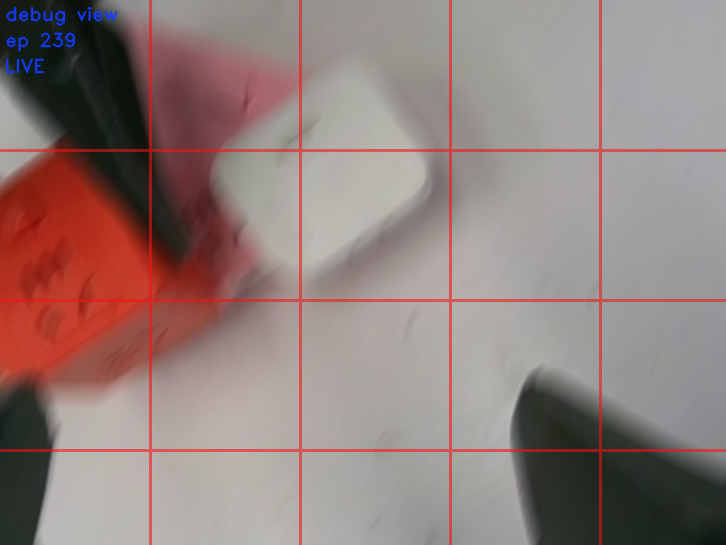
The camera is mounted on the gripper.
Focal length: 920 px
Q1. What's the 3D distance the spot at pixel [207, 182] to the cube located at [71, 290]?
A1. The estimated distance from the cube located at [71, 290] to the spot at pixel [207, 182] is 73 mm.

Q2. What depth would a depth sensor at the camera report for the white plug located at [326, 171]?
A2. In camera coordinates, the white plug located at [326, 171] has a depth of 309 mm.

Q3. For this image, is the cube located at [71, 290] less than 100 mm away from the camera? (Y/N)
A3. N

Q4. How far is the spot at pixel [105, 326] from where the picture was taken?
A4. The distance between the lens and the spot at pixel [105, 326] is 272 mm.

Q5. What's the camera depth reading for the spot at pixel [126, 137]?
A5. From the lens, the spot at pixel [126, 137] is about 277 mm away.

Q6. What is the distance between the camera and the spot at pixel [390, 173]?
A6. From the lens, the spot at pixel [390, 173] is about 304 mm away.

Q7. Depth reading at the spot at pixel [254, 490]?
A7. In camera coordinates, the spot at pixel [254, 490] has a depth of 328 mm.

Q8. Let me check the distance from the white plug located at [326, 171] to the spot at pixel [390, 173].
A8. The distance separating the white plug located at [326, 171] and the spot at pixel [390, 173] is roughly 22 mm.

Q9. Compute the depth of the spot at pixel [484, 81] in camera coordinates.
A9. The z-distance from the camera to the spot at pixel [484, 81] is 343 mm.

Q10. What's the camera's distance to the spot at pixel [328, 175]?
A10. The camera sees the spot at pixel [328, 175] at a depth of 309 mm.

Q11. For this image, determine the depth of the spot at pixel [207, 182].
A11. The spot at pixel [207, 182] is at a depth of 327 mm.

